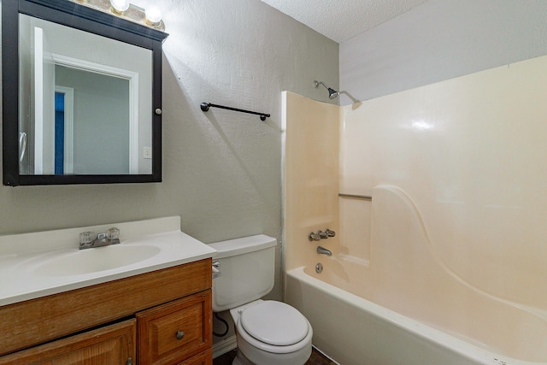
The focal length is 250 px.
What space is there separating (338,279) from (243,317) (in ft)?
3.62

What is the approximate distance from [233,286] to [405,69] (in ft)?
6.55

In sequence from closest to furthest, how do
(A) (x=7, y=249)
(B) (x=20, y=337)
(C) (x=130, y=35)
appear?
1. (B) (x=20, y=337)
2. (A) (x=7, y=249)
3. (C) (x=130, y=35)

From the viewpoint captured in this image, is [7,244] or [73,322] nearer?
[73,322]

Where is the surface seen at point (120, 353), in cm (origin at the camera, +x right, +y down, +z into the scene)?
(-54, 60, 88)

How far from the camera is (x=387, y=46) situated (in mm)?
2043

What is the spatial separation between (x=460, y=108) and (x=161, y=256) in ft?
6.48

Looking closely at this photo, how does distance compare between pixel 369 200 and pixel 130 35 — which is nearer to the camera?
pixel 130 35

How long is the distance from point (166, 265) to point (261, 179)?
982 mm

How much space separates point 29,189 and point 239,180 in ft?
3.40

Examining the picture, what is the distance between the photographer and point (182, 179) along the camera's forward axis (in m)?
1.48

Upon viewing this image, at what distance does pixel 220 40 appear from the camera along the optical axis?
5.28 ft

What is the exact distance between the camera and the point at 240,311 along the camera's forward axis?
147cm

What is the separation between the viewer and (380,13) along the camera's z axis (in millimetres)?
1923

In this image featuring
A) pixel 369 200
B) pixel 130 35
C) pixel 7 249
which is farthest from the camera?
pixel 369 200

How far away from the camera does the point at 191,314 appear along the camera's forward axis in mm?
1054

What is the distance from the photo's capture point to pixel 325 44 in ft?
7.44

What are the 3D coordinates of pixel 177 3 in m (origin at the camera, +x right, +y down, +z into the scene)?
(-0.55, -1.01, 1.43)

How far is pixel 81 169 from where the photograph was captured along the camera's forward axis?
1.15 metres

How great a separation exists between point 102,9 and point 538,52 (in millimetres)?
2292

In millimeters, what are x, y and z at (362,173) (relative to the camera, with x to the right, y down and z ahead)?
(772, -81, 2180)

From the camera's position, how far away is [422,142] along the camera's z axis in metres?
1.84

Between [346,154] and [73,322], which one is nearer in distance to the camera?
[73,322]
